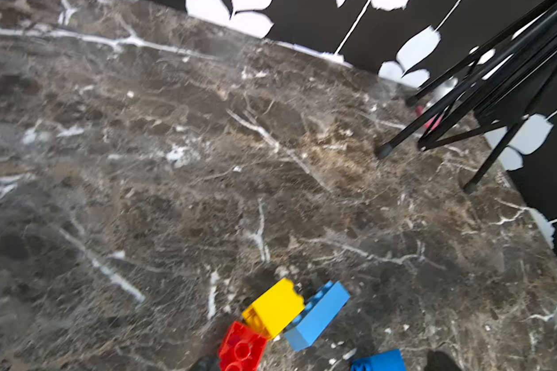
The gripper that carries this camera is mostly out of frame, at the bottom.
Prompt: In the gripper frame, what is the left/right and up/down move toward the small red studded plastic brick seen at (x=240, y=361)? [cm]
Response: 6.1 cm to the left, 12.7 cm down.

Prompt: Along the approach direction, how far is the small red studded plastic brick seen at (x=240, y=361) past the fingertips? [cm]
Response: About 9.2 cm.

